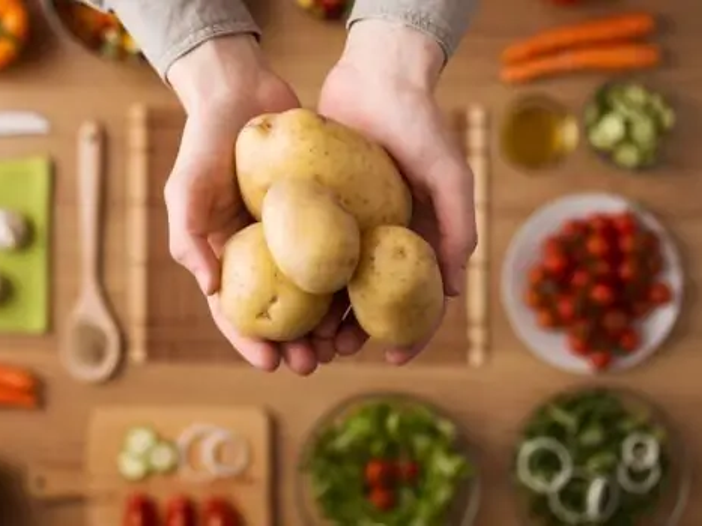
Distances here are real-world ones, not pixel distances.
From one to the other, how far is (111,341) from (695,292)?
833 millimetres

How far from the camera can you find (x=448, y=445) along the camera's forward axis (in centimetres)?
144

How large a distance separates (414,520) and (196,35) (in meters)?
0.85

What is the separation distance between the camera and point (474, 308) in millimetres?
1470

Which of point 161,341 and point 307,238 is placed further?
point 161,341

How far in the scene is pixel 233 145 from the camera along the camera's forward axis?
0.80 meters

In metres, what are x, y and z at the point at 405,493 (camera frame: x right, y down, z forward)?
(0.08, 0.32, 1.47)

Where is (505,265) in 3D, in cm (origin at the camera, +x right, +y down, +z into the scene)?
(22, 0, 147)

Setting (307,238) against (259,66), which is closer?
(307,238)

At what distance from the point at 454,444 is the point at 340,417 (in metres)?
0.17

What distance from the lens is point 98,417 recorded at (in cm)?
152

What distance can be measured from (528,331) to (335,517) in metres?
0.38

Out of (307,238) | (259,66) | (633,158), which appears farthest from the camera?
(633,158)

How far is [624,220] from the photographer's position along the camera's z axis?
143 centimetres

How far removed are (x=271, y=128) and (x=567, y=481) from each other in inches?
35.0

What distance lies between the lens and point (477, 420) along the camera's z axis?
149 cm

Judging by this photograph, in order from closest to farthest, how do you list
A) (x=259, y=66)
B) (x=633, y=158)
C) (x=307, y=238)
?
1. (x=307, y=238)
2. (x=259, y=66)
3. (x=633, y=158)

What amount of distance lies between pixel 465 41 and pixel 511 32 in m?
0.07

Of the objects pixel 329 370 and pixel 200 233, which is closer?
pixel 200 233

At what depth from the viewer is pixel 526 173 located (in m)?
1.47

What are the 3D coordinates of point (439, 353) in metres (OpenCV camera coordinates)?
(0.13, 0.13, 1.48)

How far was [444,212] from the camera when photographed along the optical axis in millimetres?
797

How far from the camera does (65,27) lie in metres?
1.49
